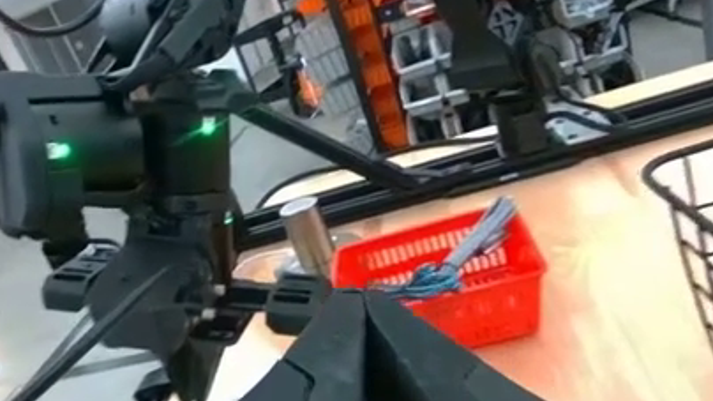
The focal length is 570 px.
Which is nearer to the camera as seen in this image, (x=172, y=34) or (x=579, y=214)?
(x=172, y=34)

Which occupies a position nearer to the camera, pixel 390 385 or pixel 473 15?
pixel 390 385

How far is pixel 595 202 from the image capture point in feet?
1.787

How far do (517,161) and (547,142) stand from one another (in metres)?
0.037

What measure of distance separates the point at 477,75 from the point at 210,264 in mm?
387

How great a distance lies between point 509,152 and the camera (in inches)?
25.58

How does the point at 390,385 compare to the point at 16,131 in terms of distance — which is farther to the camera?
the point at 16,131

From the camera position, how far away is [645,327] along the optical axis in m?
0.387

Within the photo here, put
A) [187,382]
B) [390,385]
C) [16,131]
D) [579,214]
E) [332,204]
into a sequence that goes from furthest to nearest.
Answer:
[332,204] > [579,214] > [187,382] > [16,131] > [390,385]

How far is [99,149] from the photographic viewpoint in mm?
271

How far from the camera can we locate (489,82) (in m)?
0.601

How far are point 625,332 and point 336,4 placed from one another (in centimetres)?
221.0

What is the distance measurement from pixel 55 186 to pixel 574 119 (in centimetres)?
55.4

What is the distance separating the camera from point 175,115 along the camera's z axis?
30.5cm

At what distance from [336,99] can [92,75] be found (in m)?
2.508

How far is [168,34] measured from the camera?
28.6 centimetres

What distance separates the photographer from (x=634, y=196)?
20.89 inches

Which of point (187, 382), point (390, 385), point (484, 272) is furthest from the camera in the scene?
point (484, 272)

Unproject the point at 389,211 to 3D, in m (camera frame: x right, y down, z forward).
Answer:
(0.035, 0.012, 0.660)

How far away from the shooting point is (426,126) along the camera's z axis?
95.01 inches

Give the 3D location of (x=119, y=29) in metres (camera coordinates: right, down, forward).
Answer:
(-0.131, -0.095, 0.306)

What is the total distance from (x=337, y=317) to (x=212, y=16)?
251 millimetres

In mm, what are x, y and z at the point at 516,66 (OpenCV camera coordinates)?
(156, -133, 586)
